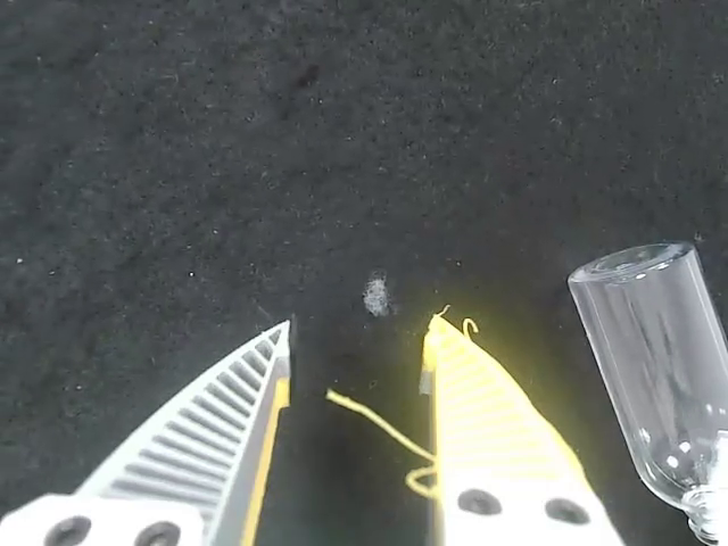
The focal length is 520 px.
What's the depth of the spot at pixel column 373, row 228 in this frame in centimetres?
about 17.9cm
What's the depth of the spot at pixel column 494, row 524 in this frame in centimetres?
about 7.2cm
What's the depth of the spot at pixel column 471, row 242 in this frame in centimetres?
about 18.8cm
What's the depth of the spot at pixel column 471, row 523 in this frame in centimetres?
about 7.2cm
